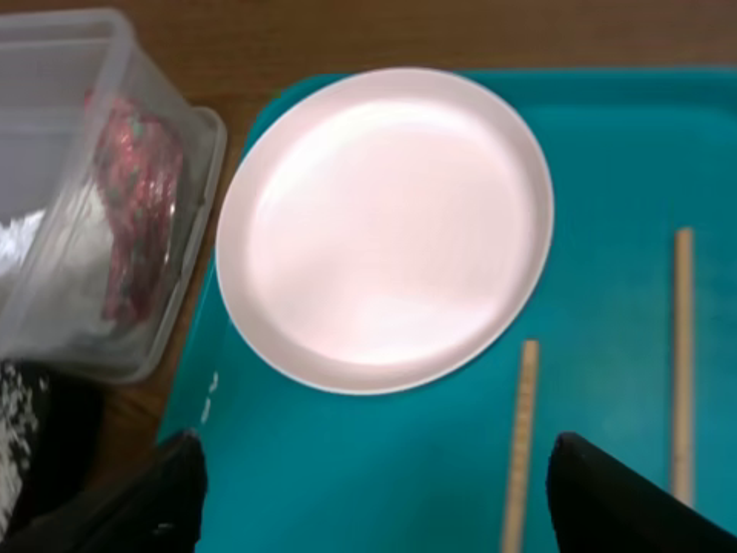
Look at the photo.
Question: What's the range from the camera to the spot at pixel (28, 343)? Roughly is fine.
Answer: Estimated at 22 centimeters.

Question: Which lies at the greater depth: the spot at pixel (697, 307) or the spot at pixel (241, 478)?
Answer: The spot at pixel (241, 478) is further.

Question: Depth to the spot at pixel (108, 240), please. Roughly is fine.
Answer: The camera is 26 centimeters from the spot at pixel (108, 240).

